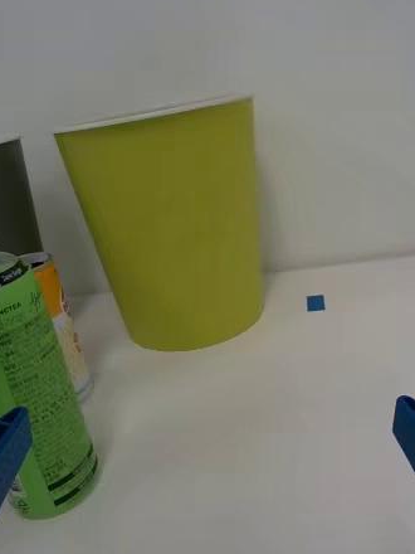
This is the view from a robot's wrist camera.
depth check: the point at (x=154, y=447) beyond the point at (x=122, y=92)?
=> No.
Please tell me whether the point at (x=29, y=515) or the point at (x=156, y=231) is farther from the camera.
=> The point at (x=156, y=231).
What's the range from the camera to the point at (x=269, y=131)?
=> 58.1 cm.
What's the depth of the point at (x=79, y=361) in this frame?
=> 43.3 cm.
